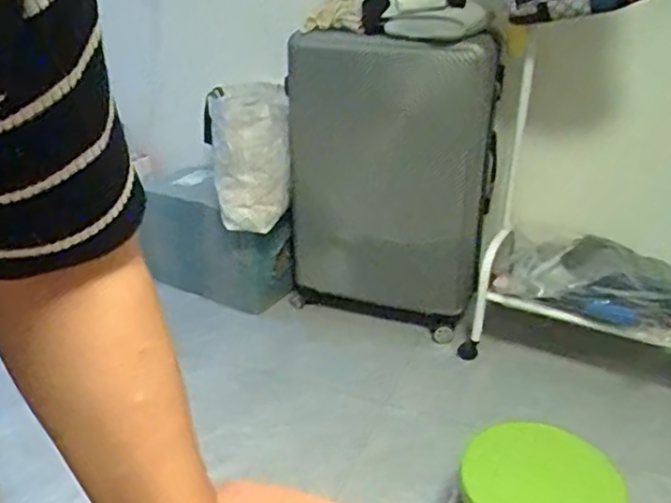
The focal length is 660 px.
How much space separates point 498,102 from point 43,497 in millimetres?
1328

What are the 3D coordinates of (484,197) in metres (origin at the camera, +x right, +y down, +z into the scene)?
(0.403, -0.146, 1.795)

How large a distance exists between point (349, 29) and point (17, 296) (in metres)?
1.390

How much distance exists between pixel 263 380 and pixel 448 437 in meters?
0.479

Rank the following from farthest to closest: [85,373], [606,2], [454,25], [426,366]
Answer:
[426,366], [454,25], [606,2], [85,373]

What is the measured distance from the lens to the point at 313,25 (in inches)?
64.72

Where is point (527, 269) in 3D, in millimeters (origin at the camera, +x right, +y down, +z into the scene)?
(466, 44, 1609)

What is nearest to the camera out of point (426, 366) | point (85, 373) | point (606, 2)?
point (85, 373)

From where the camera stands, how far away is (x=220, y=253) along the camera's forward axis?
6.176 feet

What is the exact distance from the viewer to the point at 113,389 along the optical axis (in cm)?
36.6

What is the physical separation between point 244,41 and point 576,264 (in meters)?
0.994

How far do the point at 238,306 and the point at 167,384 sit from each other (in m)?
1.522

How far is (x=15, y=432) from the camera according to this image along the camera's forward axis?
129.2cm

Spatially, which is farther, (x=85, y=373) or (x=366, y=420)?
(x=366, y=420)

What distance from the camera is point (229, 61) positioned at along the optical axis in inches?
68.87

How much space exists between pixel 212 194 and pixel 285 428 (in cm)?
69.3

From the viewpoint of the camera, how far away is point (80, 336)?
36.6 cm

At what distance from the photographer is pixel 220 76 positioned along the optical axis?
1.775 meters

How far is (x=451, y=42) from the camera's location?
156.6cm

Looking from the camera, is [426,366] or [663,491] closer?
[663,491]

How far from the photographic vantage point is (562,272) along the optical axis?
1542 millimetres

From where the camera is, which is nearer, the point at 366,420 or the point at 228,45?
the point at 366,420

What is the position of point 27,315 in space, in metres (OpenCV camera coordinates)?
(-0.172, 0.036, 0.370)
